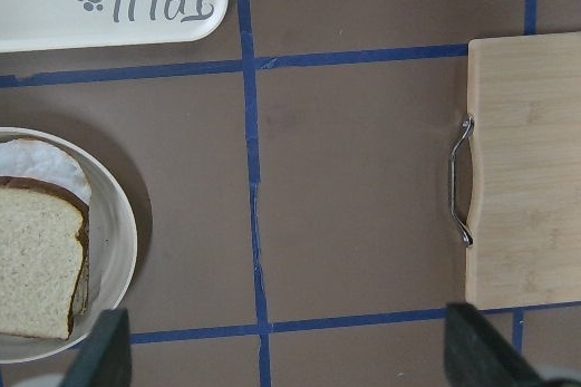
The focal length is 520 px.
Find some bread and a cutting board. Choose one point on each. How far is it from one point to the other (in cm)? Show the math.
Bread: at (16, 241), depth: about 40.0 cm
Cutting board: at (534, 85), depth: about 42.7 cm
Gap across the image: about 43.3 cm
Depth gap = 42.7 - 40.0 = 2.7 cm
Straight-line distance = sqrt(gap across the image^2 + depth gap^2) = sqrt(43.3^2 + 2.7^2) = 43.4 cm
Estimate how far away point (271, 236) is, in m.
0.46
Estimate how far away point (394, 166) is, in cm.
44.9
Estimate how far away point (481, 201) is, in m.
0.44
